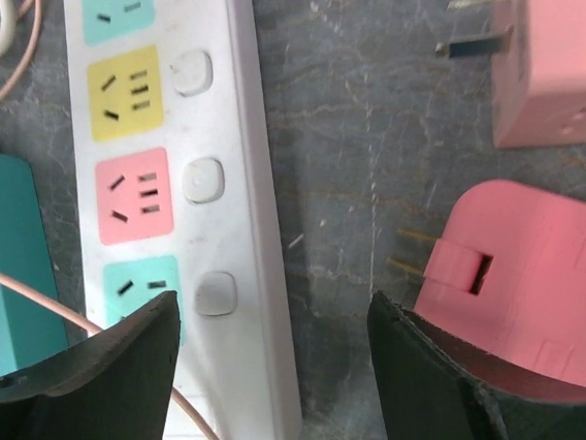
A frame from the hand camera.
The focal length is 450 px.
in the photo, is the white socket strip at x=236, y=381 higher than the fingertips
no
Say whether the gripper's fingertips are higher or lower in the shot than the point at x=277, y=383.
higher
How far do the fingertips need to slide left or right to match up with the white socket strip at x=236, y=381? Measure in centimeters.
left: 1.3
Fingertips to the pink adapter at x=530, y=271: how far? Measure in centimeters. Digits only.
8.4
